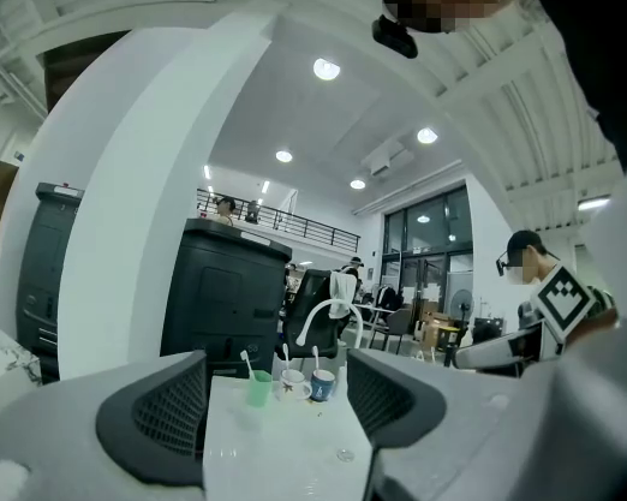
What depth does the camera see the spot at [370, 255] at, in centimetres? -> 691.8 cm
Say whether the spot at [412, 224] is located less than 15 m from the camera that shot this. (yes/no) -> yes
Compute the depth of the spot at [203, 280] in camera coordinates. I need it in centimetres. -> 57.9 cm
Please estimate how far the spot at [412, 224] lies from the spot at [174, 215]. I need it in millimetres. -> 6851 mm
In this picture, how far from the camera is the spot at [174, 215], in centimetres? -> 40.4 cm
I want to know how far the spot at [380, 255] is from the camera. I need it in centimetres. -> 671.2 cm
